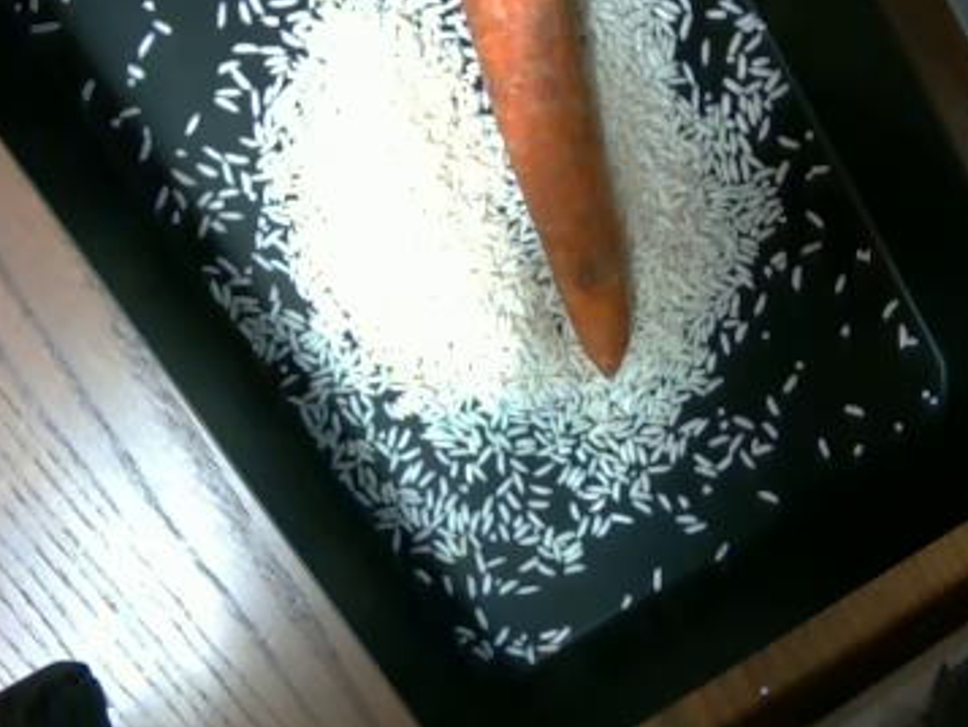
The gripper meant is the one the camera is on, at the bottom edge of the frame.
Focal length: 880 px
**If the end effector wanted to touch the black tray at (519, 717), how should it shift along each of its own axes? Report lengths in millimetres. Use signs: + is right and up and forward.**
(+1, -122, +115)

